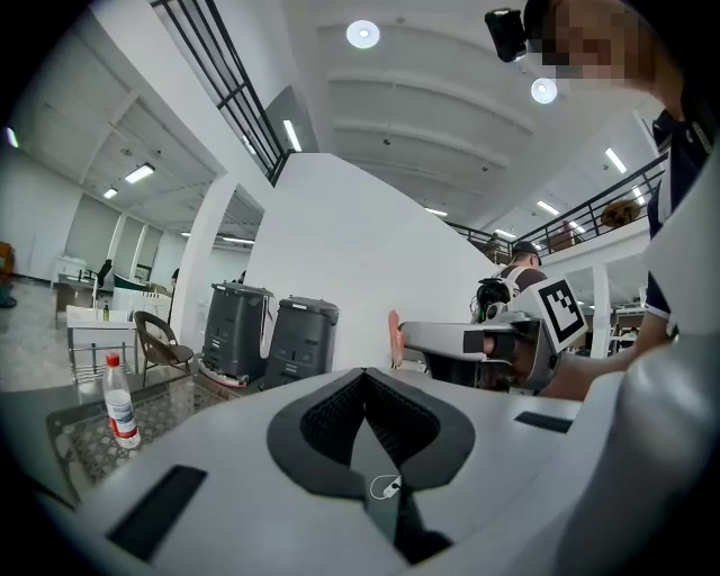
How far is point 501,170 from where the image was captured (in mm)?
3788

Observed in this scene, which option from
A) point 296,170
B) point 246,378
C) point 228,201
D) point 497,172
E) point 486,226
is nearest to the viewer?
point 246,378

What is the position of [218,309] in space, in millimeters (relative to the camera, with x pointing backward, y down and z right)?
(-1415, 232, -1429)

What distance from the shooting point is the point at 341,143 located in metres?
4.371

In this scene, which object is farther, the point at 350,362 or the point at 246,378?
the point at 350,362

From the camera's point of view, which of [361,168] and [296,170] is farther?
[361,168]

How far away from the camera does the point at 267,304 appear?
176.9cm

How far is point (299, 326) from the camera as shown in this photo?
4.620 ft

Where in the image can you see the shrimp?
(396, 338)

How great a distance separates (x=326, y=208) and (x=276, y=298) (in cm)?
150.7

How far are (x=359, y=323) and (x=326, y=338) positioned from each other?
29.69 inches

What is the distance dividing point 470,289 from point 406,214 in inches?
56.99

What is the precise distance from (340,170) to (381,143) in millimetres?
3083

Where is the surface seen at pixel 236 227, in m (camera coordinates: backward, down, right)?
(-3.747, -1.554, -3.243)

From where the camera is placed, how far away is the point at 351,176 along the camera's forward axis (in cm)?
247.7

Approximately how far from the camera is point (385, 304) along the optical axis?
219.7 cm

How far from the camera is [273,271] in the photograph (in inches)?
89.46

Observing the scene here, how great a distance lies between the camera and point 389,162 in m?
4.924
